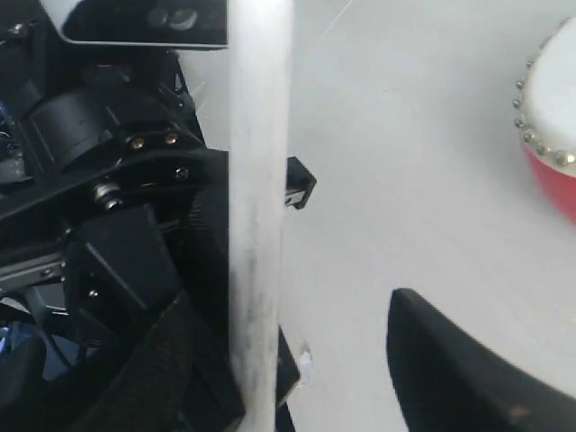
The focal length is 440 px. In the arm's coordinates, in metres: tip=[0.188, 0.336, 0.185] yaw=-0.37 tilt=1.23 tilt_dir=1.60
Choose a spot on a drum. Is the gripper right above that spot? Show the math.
Drum: pixel (544, 103)
Spot straight below the gripper: (292, 321)
Gap right in the image ≈ 0.068 m
Gap up in the image ≈ 0.125 m
Image right, in the arm's axes = (cos(yaw), sin(yaw)) = (cos(-0.37), sin(-0.37)) = (0.932, -0.362)
Image up, in the arm's axes = (-sin(yaw), cos(yaw)) = (0.362, 0.932)
Move = gap right × image right + gap up × image up = 0.068 × (0.932, -0.362) + 0.125 × (0.362, 0.932) = (0.109, 0.092) m
Target = tip + move = (0.188, 0.336) + (0.109, 0.092) = (0.297, 0.428) m
Distance to move = √(0.109² + 0.092²) = 0.143 m
Lined up (within 0.02 m)? 0.143 ≥ 0.02, so no
